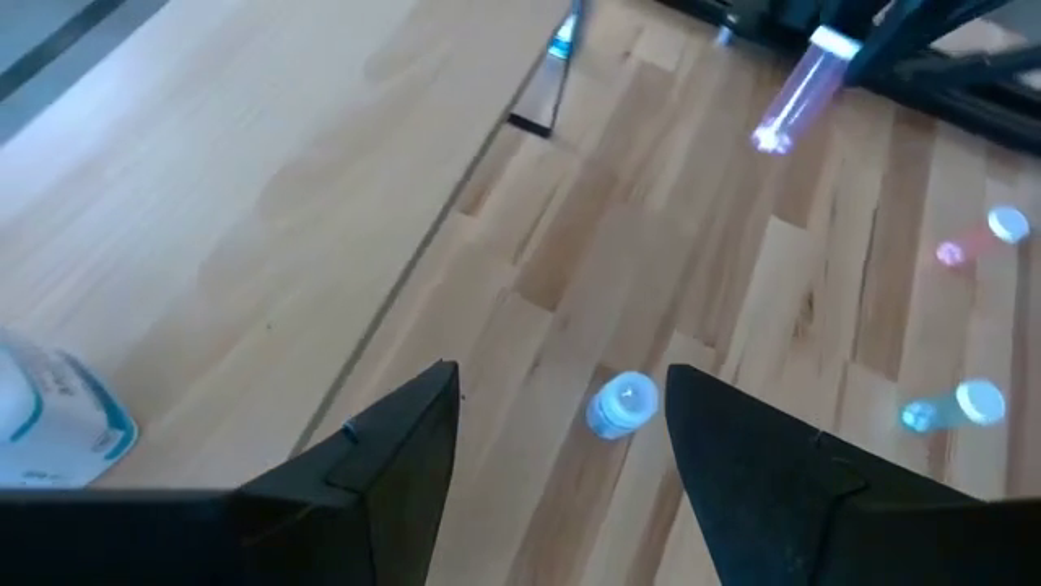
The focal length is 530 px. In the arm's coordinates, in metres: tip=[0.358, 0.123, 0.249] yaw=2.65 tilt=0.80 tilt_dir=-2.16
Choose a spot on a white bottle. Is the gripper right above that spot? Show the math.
White bottle: at (47, 428)
Going straight down, the gripper lands at: (502, 498)
Error right in the picture ≈ -0.149 m
Error up in the picture ≈ 0.002 m
Picture right, in the arm's axes = (cos(yaw), sin(yaw)) = (cos(2.65), sin(2.65)) = (-0.882, 0.472)
Picture up, in the arm's axes = (-sin(yaw), cos(yaw)) = (-0.472, -0.882)
Move = error right · picture right + error up · picture up = -0.149 · (-0.882, 0.472) + 0.002 · (-0.472, -0.882) = (0.130, -0.072) m
Target = tip + move = (0.358, 0.123) + (0.130, -0.072) = (0.488, 0.051) m
Length of the move = √(0.130² + (-0.072)²) = 0.149 m
Lined up (within 0.02 m)? 0.149 ≥ 0.02, so no
